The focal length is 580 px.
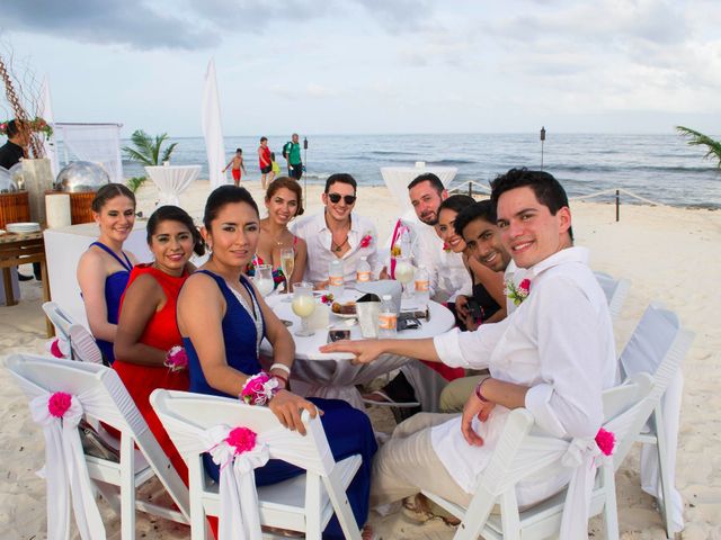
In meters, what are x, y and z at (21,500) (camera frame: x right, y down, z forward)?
(-1.83, 1.24, 3.11)

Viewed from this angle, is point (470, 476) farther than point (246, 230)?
No

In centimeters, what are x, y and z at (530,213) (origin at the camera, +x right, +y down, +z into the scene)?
(60, -20, 203)

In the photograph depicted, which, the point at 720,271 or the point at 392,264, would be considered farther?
the point at 720,271

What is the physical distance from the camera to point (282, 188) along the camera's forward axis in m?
4.53

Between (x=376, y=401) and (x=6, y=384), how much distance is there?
3014mm

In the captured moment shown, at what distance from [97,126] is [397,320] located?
14.1 m

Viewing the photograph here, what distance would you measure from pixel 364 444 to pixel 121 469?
0.98 metres

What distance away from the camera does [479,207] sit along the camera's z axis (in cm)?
347

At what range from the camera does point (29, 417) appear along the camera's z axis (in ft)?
13.4

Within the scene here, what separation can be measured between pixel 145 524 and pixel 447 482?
5.36 ft

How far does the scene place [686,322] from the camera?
6.19 m

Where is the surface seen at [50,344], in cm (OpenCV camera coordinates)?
(-160, 39, 297)

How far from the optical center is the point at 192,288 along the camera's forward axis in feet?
7.71

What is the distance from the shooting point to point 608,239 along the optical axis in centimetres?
1119

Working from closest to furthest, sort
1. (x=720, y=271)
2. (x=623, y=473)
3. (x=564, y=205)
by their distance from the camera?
(x=564, y=205) < (x=623, y=473) < (x=720, y=271)

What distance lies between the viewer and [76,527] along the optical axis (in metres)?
2.87

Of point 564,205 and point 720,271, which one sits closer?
point 564,205

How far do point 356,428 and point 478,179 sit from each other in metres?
29.5

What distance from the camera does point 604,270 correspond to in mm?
8695

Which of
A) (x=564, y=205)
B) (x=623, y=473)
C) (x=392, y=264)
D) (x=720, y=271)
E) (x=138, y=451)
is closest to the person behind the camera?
(x=564, y=205)

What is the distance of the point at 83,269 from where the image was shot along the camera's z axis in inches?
140

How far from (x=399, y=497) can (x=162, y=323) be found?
1445 millimetres
